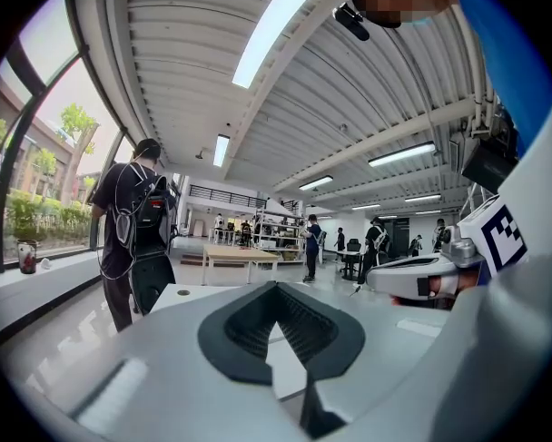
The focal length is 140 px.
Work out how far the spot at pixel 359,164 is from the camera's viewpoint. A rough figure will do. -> 2.9 m
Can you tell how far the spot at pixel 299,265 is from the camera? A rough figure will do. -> 5.0 m
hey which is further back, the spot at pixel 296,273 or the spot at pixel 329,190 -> the spot at pixel 329,190
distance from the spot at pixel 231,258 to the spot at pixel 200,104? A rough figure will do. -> 2.4 m
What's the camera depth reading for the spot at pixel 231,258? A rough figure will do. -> 1.7 m
